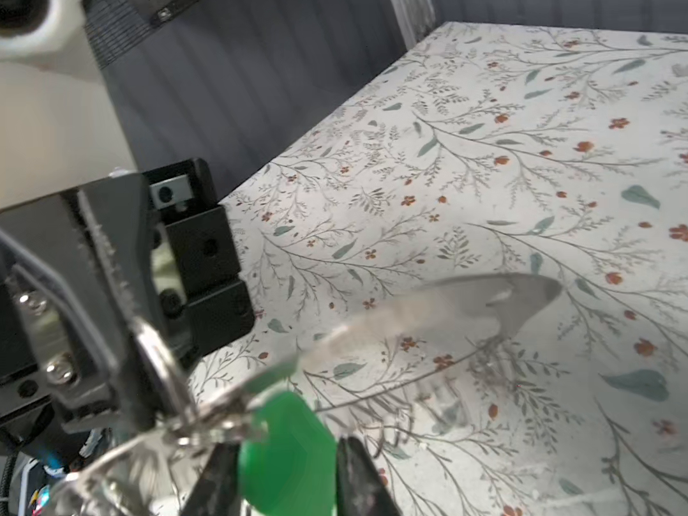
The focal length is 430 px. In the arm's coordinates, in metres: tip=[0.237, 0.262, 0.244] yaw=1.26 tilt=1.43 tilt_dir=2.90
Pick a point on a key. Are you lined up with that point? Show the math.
Key: at (288, 480)
Where the gripper would land if it went straight down: (284, 458)
Offset right in the image ≈ 0.001 m
Offset up in the image ≈ -0.005 m
Image right, in the arm's axes = (cos(yaw), sin(yaw)) = (cos(1.26), sin(1.26)) = (0.306, 0.952)
Image up, in the arm's axes = (-sin(yaw), cos(yaw)) = (-0.952, 0.306)
Move = offset right * image right + offset up * image up = 0.001 * (0.306, 0.952) + (-0.005) * (-0.952, 0.306) = (0.005, -0.001) m
Goal = tip + move = (0.237, 0.262) + (0.005, -0.001) = (0.242, 0.261) m
Distance to move = sqrt(0.005^2 + (-0.001)^2) = 0.005 m
Lined up (within 0.02 m)? 0.005 < 0.02, so yes
